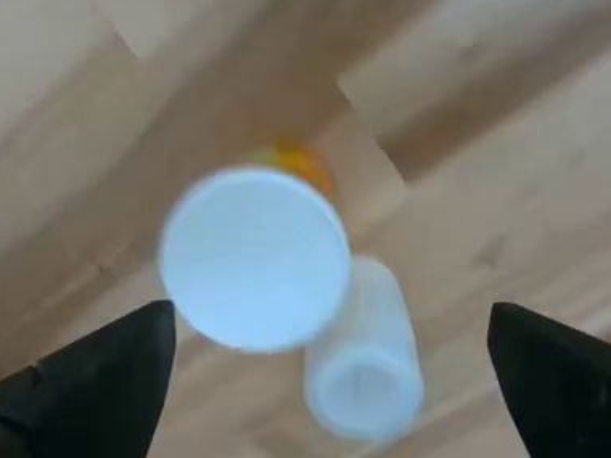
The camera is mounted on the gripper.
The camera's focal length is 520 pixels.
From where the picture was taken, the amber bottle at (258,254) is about 10.8 centimetres away.
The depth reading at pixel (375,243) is 18.5 centimetres.
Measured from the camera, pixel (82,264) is 19.0 centimetres away.
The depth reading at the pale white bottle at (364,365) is 13.2 centimetres.
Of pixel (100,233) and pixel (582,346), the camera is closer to pixel (582,346).
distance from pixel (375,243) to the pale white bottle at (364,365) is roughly 6.2 centimetres
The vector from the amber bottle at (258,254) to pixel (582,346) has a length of 6.1 centimetres.
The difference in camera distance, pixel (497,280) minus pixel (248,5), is 2.7 centimetres.
